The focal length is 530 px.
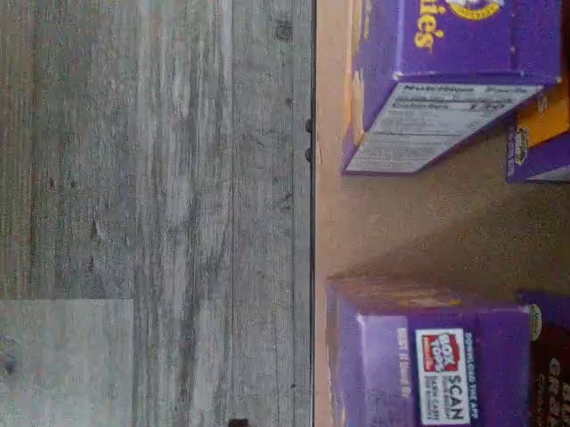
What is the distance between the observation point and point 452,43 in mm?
149

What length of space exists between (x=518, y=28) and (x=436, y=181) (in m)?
0.203

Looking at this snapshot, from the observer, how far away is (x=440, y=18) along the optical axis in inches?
5.88

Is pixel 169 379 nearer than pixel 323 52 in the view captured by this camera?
No

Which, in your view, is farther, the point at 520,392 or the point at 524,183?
the point at 524,183

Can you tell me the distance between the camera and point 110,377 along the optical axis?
0.414 m

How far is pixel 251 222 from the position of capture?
0.420 meters

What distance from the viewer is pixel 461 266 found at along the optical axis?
346 millimetres

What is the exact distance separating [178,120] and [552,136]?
0.881 ft

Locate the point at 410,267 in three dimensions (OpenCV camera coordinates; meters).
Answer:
(0.076, 0.028, 0.347)

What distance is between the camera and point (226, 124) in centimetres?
42.3

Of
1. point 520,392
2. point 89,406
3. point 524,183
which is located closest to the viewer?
point 520,392

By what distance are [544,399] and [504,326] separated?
0.184 m

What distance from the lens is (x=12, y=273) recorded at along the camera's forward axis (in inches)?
16.49

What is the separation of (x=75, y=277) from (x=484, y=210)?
0.999ft

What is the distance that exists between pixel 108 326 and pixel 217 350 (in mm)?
86

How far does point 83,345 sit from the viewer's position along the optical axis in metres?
0.415

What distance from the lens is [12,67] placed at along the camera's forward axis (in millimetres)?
426

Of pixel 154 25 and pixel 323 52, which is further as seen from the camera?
pixel 154 25

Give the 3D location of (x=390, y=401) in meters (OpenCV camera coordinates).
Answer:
(0.026, 0.047, 0.143)

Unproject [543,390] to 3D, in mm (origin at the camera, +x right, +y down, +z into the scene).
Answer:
(137, 92, 296)

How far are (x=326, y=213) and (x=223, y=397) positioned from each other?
17.1 centimetres

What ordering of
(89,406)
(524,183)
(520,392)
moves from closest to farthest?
(520,392) → (524,183) → (89,406)
